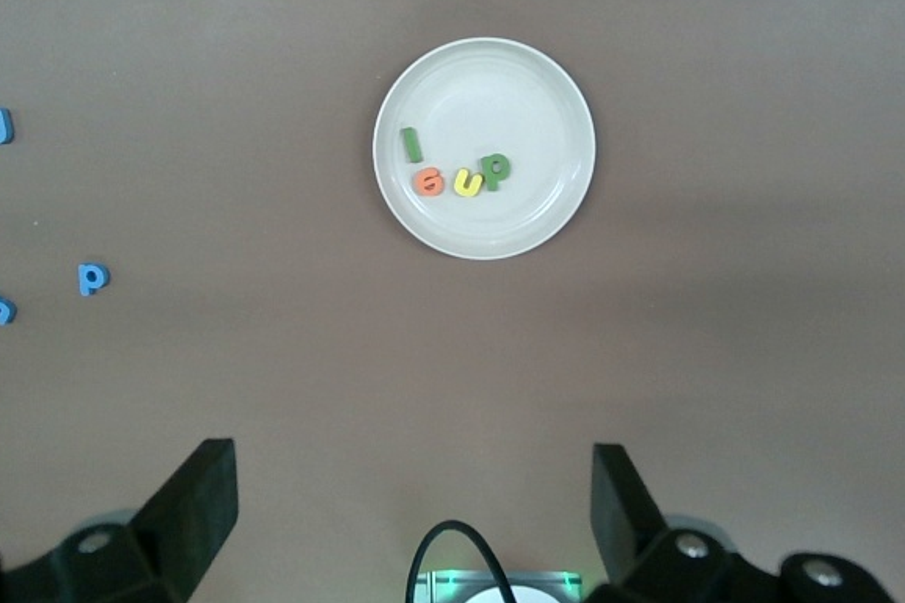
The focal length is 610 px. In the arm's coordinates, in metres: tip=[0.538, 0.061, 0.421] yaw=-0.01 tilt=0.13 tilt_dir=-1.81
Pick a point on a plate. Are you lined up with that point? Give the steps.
Plate: pixel (492, 108)
Going straight down, the gripper lands at: (456, 192)
Gap right in the picture ≈ 0.033 m
Gap up in the picture ≈ 0.076 m
Picture right, in the arm's axes = (cos(yaw), sin(yaw)) = (cos(-0.01), sin(-0.01)) = (1.000, -0.010)
Picture up, in the arm's axes = (-sin(yaw), cos(yaw)) = (0.010, 1.000)
Move = gap right · picture right + gap up · picture up = 0.033 · (1.000, -0.010) + 0.076 · (0.010, 1.000) = (0.034, 0.076) m
Target = tip + move = (0.538, 0.061) + (0.034, 0.076) = (0.572, 0.137) m
Distance to move = √(0.034² + 0.076²) = 0.083 m
Lined up (within 0.02 m)? 0.083 ≥ 0.02, so no
